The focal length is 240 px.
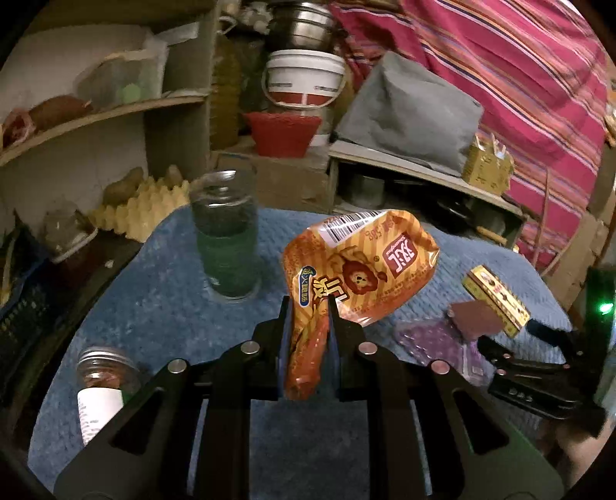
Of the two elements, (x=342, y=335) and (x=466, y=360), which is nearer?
(x=342, y=335)

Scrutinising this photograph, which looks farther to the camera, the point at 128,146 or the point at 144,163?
the point at 144,163

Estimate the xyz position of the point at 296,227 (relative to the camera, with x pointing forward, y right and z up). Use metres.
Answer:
(0.344, -0.017, 0.026)

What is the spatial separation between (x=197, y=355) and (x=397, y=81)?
844 millimetres

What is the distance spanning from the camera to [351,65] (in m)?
0.816

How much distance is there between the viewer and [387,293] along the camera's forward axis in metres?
0.117

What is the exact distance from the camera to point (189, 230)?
0.324 m

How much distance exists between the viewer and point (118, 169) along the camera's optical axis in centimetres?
52.0

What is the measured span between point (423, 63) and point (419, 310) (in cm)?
102.8

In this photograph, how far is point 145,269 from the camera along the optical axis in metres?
0.247

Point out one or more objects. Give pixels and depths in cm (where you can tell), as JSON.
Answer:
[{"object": "white bucket", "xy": [303, 77], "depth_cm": 67.2}, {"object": "small jar", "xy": [104, 388]}, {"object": "glass jar", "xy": [227, 238]}, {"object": "orange snack wrapper", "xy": [358, 265], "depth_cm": 11.7}, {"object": "blue table cloth", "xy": [153, 307], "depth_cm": 20.5}, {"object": "egg tray", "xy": [143, 207], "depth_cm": 49.7}]

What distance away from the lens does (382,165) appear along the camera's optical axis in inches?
25.09

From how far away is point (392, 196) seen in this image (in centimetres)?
84.9

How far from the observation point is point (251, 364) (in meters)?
0.070

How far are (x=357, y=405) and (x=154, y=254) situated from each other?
0.296 m

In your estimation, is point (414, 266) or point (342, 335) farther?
point (414, 266)

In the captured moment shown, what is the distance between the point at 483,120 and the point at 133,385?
1.314 meters

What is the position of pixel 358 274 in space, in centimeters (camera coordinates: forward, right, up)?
(11.8, 2.5, -1.5)
